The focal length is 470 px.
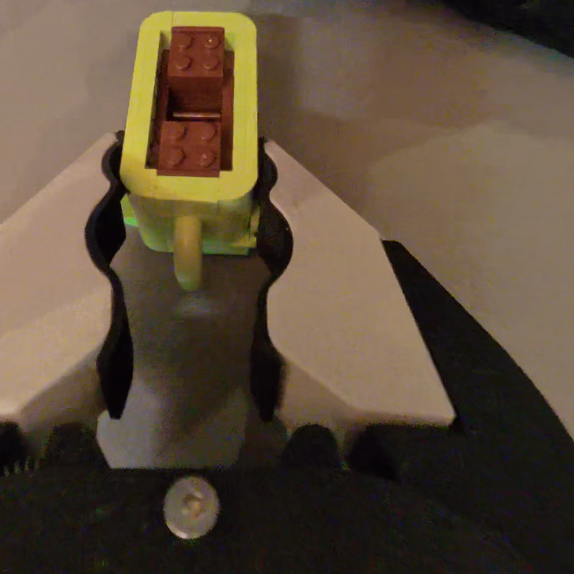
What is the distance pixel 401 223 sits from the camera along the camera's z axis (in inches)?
6.73

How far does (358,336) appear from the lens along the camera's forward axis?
81mm

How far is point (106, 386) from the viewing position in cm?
7.2

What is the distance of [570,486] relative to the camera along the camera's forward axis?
0.070 meters

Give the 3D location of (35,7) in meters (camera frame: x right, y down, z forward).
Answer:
(-0.106, -0.118, 0.162)

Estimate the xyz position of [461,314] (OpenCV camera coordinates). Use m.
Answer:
(0.027, 0.003, 0.087)

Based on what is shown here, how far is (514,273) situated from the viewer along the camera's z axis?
0.173 m

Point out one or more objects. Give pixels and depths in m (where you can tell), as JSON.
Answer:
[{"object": "pale yellow ring-shaped handle", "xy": [187, 259]}, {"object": "small yellow-green brick planter", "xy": [189, 132], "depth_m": 0.116}]

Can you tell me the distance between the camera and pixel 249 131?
116 millimetres

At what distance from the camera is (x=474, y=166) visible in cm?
17.7

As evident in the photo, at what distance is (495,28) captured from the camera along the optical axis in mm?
184

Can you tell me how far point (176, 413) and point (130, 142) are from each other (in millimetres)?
86

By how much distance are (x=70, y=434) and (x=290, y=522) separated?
28 mm
